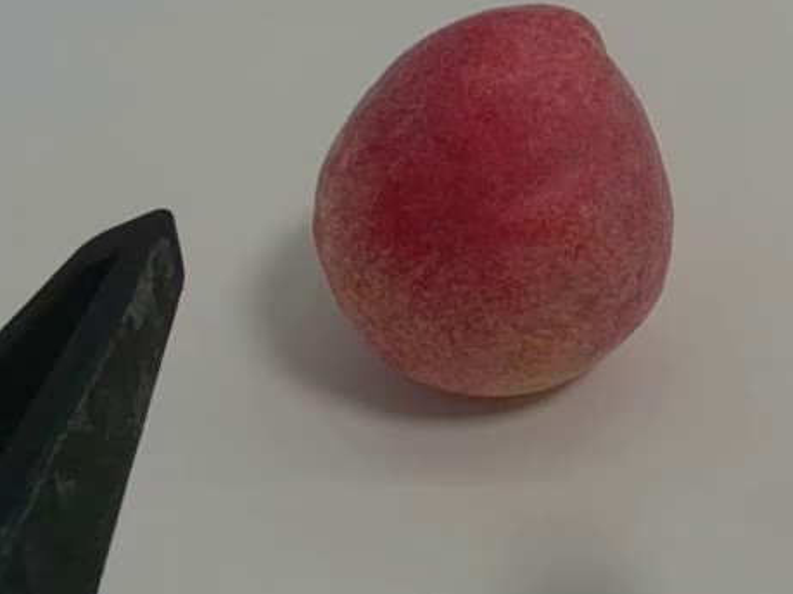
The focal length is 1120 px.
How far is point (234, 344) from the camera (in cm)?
25.5
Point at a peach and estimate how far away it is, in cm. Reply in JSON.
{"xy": [491, 206], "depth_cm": 19.8}
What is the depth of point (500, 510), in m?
0.22
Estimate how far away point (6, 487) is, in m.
0.08
